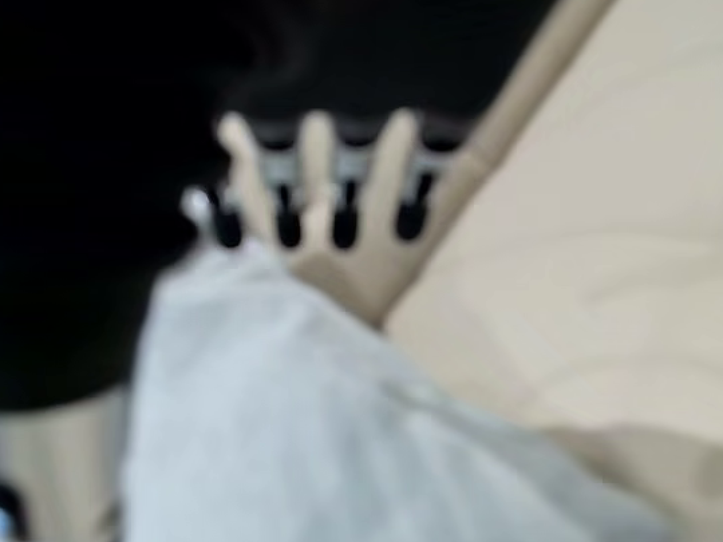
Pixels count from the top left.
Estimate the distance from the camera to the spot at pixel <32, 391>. 5.6 cm.
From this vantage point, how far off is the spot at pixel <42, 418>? 5.9 cm.
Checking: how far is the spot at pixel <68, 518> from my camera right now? 6.9 cm.
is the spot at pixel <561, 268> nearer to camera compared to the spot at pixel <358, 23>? No.
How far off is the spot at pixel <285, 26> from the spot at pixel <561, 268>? 30.1 cm.
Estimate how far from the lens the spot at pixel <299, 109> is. 8.5 cm.
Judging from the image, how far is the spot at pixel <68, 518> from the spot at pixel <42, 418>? 2.5 cm.
